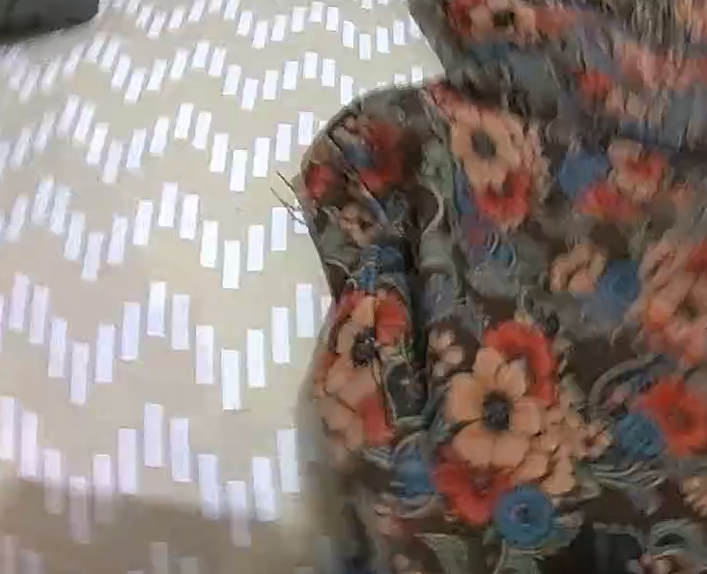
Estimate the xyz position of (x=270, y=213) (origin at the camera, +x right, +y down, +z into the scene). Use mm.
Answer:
(-24, -21, 167)

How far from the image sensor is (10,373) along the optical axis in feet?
0.42

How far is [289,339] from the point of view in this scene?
149mm

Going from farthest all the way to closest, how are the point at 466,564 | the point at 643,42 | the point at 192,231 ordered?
1. the point at 643,42
2. the point at 192,231
3. the point at 466,564

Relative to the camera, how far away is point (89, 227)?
0.498 feet

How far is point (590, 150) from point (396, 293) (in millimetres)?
92

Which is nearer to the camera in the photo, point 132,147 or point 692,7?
point 132,147

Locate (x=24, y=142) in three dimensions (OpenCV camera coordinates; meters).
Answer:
(-0.103, -0.047, 0.159)

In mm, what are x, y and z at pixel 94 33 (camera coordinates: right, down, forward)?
(-97, -93, 187)

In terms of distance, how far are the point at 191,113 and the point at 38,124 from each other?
0.166 ft

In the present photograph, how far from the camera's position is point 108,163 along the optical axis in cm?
16.3

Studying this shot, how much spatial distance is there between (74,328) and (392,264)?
0.08 m

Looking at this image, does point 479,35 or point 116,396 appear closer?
point 116,396

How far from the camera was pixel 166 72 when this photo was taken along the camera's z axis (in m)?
0.18

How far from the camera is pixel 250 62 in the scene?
0.641ft

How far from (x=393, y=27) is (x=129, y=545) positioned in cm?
20.1

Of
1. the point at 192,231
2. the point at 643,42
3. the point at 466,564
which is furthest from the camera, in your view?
the point at 643,42

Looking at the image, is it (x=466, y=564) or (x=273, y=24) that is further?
(x=273, y=24)

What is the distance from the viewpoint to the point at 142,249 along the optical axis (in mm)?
152

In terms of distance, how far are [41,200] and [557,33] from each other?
0.18m

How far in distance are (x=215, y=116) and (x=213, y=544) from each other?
4.90 inches

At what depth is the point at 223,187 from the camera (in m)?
0.17

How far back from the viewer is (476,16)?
0.20 meters
